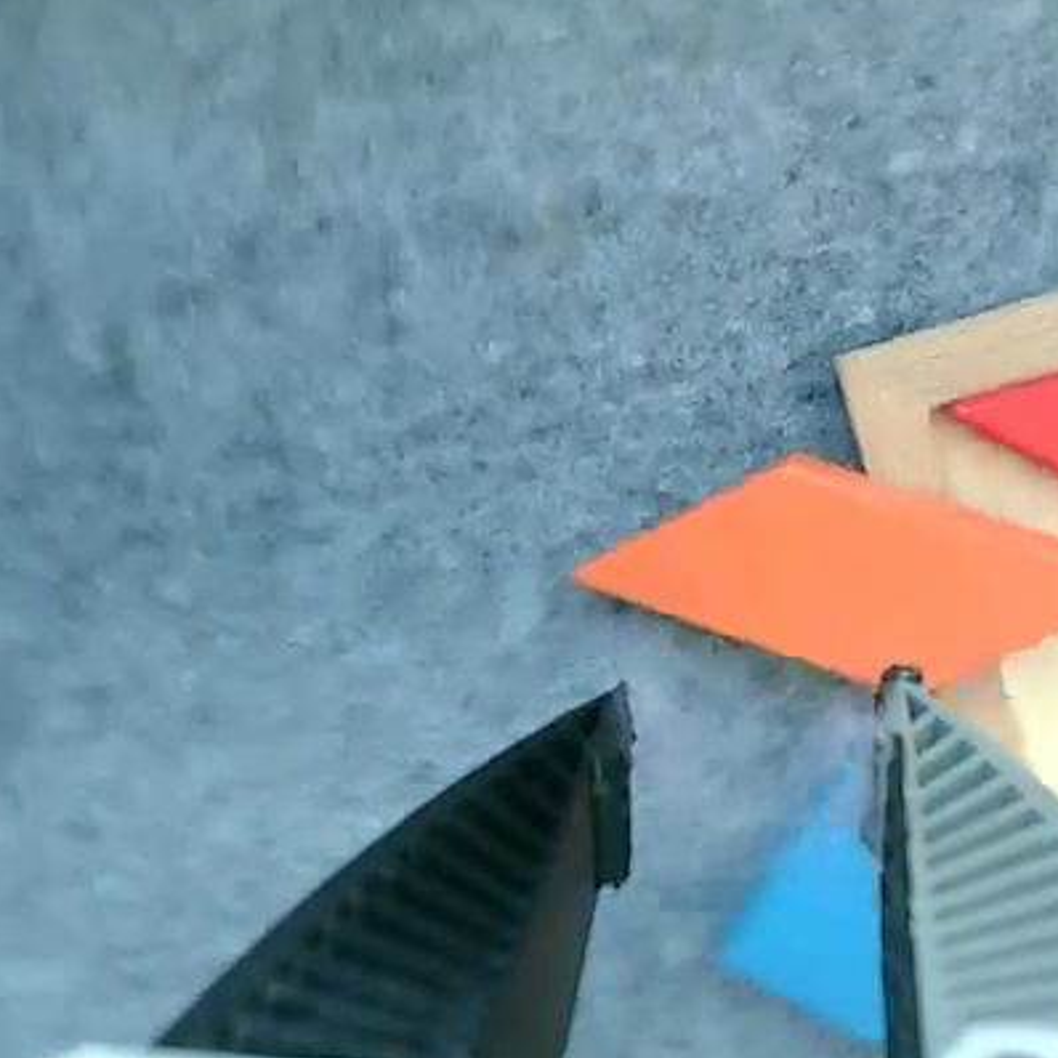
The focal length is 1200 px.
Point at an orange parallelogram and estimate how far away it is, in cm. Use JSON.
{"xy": [859, 572], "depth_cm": 15.2}
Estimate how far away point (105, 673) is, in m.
0.175
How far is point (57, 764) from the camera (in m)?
0.179
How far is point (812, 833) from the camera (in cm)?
16.4
